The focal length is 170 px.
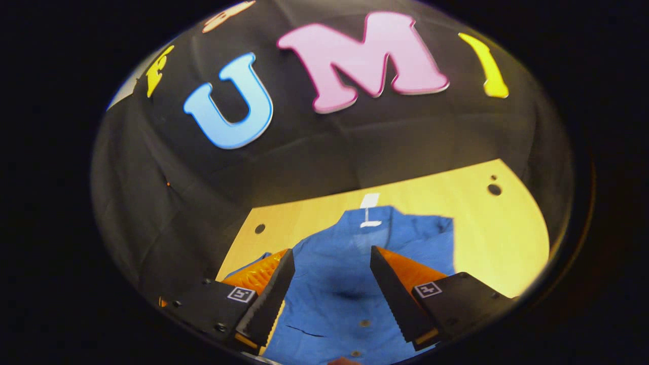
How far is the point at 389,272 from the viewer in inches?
3.75

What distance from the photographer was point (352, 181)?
552 mm

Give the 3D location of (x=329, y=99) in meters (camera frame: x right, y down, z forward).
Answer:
(0.007, -0.251, 0.356)

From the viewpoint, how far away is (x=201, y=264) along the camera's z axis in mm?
637

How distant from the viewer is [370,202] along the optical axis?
0.503m

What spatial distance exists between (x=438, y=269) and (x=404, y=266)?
0.240 meters

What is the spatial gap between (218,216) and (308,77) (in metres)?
0.842

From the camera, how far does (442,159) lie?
0.434 meters

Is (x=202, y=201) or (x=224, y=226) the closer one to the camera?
(x=202, y=201)

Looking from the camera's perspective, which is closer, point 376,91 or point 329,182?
point 376,91

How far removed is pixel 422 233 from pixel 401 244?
5.7 cm

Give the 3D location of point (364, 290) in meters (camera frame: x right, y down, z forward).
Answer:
(0.078, 0.241, 0.265)

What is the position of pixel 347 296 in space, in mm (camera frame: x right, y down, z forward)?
(42, 261, 265)

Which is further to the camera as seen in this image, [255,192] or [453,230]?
[255,192]

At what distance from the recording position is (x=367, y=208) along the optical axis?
0.470 m

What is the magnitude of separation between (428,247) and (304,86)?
0.520m

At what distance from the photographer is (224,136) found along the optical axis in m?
0.448

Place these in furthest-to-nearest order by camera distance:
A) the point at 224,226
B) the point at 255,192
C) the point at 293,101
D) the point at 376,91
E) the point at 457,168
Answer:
1. the point at 224,226
2. the point at 255,192
3. the point at 457,168
4. the point at 293,101
5. the point at 376,91

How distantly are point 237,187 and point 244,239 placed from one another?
0.254 metres

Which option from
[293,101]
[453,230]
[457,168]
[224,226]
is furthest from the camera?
[224,226]

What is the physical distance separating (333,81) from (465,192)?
512 mm

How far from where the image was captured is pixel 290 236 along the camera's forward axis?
1.678 feet

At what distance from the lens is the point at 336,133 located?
0.429 meters
